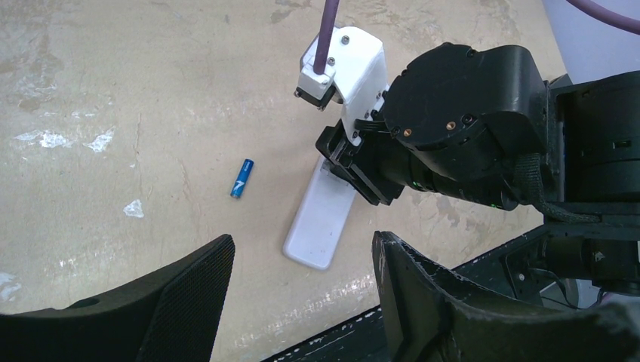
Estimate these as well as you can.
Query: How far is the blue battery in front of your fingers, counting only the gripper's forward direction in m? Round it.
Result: 0.16 meters
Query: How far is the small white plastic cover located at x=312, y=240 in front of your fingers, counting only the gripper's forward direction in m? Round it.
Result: 0.11 meters
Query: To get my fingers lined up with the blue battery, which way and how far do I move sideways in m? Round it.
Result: 0.07 meters left
